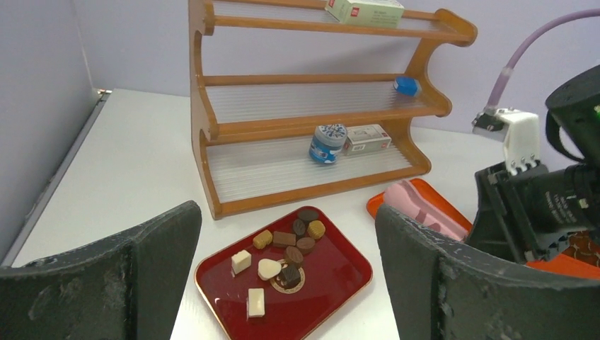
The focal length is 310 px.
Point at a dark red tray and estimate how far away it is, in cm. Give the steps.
Position in the image: (338, 272)
Edges: (217, 318), (352, 245)
Size in the image = √((352 − 217)² + (318 − 245)²) = 153 px
Real size ≈ 23.9 cm
Depth = focal length × real size ÷ size in the image = 310 × 23.9 ÷ 153 = 48.4 cm
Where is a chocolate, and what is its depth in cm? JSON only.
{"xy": [284, 239], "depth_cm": 49.1}
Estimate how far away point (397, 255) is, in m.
0.115
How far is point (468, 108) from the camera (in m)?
0.831
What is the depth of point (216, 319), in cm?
40.2
